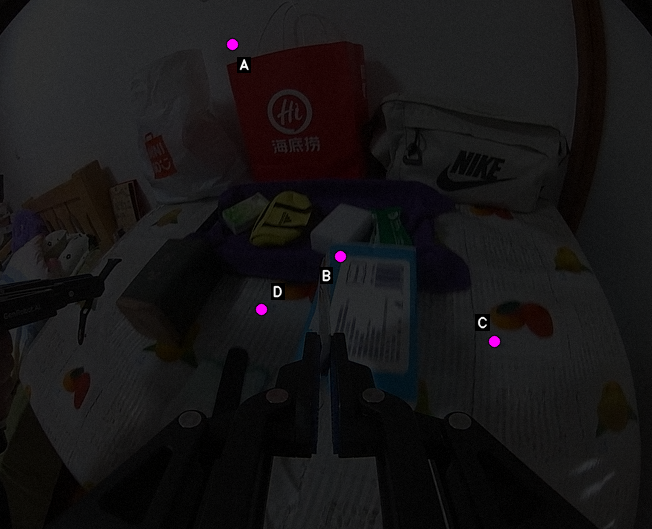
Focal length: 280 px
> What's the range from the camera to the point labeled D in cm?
30.6
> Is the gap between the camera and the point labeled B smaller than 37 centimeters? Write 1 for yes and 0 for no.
1
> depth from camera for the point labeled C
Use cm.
23.4
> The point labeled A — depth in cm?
45.6
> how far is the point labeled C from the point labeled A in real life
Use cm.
72.3
